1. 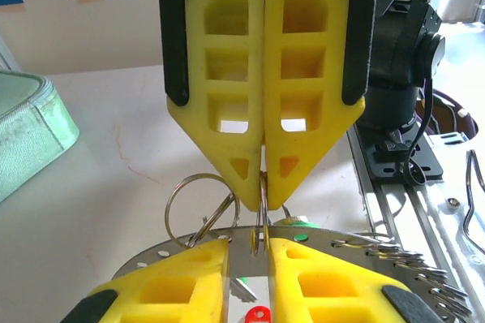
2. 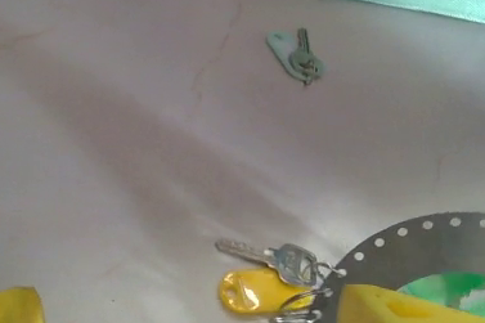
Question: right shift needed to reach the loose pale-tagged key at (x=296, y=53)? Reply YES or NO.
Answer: YES

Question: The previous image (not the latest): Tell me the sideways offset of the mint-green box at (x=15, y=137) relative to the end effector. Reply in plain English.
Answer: In the left-right direction, the mint-green box at (x=15, y=137) is displaced from the claw by 27.3 cm to the left.

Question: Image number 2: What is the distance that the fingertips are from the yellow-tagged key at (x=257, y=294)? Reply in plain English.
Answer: The distance from the fingertips to the yellow-tagged key at (x=257, y=294) is 16.5 cm.

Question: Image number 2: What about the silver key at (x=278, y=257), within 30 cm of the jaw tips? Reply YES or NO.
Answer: YES

